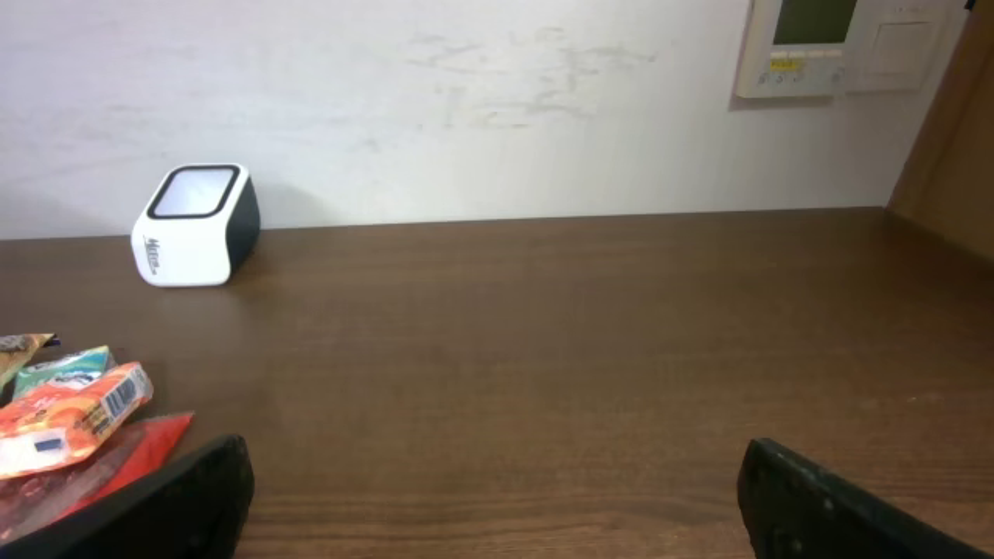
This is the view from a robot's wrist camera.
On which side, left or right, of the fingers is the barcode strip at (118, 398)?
left
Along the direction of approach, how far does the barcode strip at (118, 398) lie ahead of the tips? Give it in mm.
154 mm
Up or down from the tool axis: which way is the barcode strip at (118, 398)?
down
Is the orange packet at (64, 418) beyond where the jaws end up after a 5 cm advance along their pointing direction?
yes
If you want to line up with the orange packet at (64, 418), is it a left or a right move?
left
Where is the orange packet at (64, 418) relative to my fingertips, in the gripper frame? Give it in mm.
213 mm left, 95 mm down, 123 mm forward
